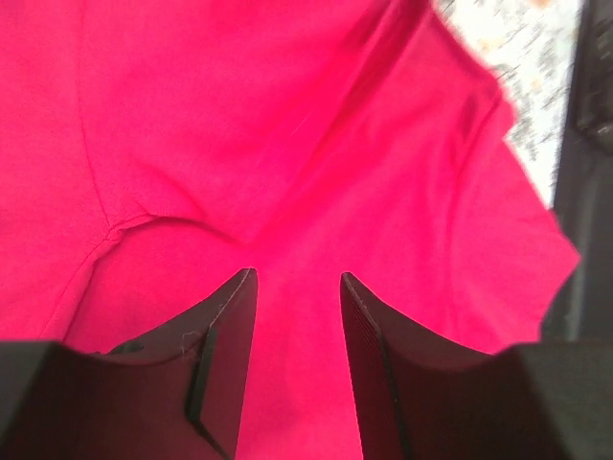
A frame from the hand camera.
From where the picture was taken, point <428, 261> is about 25.0 cm away.
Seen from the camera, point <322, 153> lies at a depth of 21.8 cm.
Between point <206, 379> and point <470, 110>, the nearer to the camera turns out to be point <206, 379>.
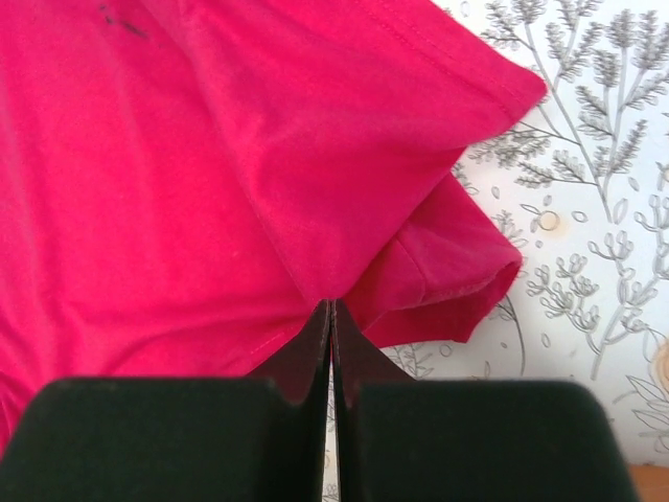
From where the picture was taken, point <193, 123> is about 22.0 cm away.
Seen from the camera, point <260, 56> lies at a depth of 20.0 cm.
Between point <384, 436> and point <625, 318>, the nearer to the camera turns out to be point <384, 436>.
